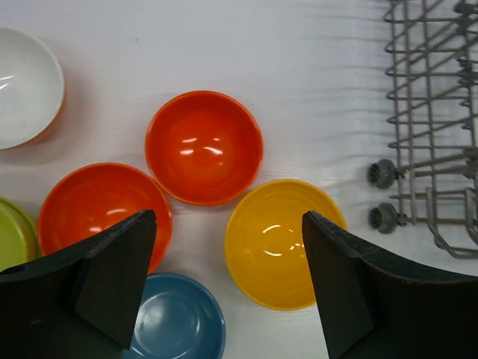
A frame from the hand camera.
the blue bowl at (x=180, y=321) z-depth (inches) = 11.6
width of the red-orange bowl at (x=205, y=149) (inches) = 4.3
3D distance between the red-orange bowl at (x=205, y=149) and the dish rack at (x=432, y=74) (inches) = 11.5
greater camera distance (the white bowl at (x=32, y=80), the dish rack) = dish rack
